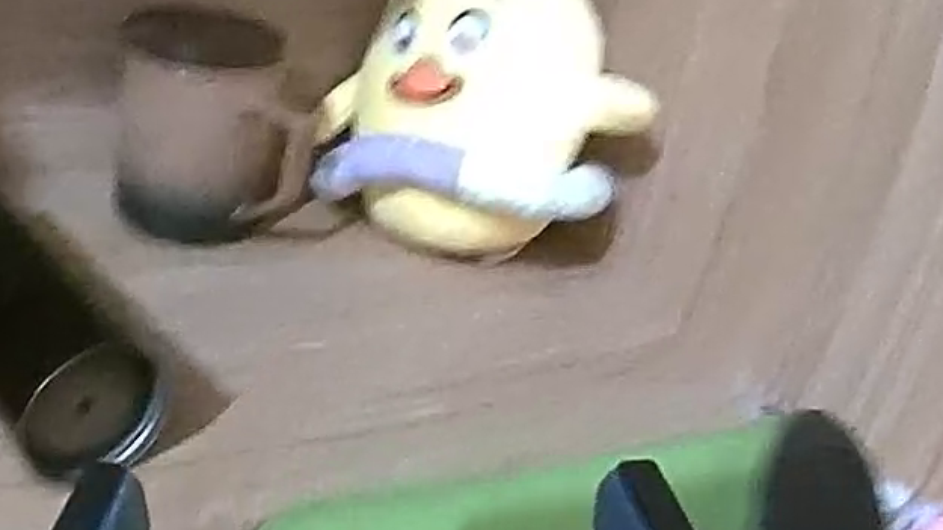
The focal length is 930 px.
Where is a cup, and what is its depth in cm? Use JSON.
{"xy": [210, 153], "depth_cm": 48.7}
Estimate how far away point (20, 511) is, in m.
0.32
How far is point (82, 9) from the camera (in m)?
0.51
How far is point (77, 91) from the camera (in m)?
0.53
